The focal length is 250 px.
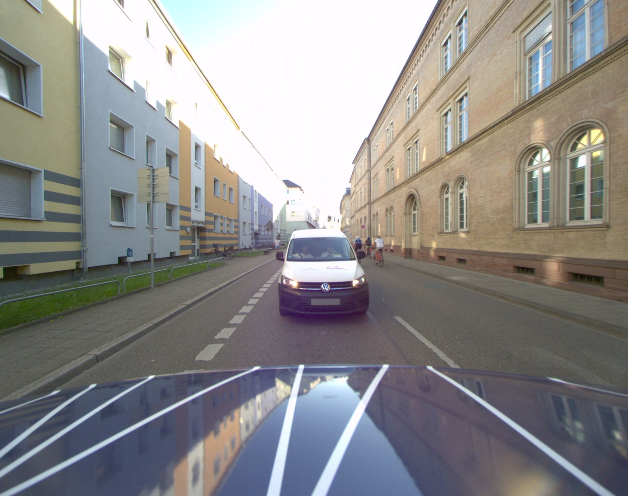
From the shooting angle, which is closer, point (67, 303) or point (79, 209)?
point (67, 303)

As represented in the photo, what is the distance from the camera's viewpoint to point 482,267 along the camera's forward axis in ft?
35.4

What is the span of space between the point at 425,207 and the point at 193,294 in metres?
14.4

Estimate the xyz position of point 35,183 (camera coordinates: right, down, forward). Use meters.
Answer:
(-7.36, -1.70, 6.16)

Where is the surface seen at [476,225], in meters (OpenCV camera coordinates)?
(7.04, -1.00, 11.24)

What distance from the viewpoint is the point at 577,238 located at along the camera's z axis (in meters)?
7.05

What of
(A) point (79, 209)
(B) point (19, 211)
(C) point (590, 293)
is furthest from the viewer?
(A) point (79, 209)

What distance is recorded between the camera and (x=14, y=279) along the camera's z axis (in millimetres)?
5936

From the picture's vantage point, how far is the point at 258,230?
100 ft

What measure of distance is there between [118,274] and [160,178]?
5011 millimetres

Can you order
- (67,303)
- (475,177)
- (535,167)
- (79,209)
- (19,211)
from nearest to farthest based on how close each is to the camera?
(67,303), (19,211), (79,209), (535,167), (475,177)

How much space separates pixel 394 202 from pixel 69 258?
21437 millimetres

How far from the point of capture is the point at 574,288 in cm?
711

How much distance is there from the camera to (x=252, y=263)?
51.9 ft

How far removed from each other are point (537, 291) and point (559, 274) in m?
0.73

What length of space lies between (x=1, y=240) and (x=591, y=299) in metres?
14.2

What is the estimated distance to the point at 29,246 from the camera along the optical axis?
6.00 meters

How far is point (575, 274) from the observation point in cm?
702

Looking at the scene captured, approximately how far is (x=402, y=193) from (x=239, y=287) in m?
16.4

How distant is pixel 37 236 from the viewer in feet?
20.3

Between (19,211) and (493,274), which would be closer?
(19,211)

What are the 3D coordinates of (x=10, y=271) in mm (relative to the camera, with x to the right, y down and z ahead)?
(-7231, 556, 5591)

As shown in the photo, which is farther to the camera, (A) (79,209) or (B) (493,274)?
(B) (493,274)
